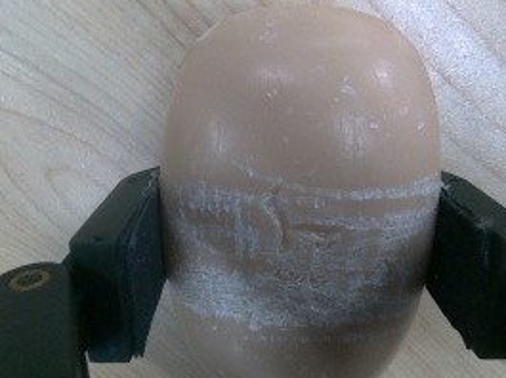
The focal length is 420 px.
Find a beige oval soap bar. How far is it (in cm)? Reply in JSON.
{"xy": [298, 168], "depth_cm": 7.0}
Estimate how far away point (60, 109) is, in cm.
10.1
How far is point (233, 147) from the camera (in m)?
0.07
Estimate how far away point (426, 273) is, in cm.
8.7
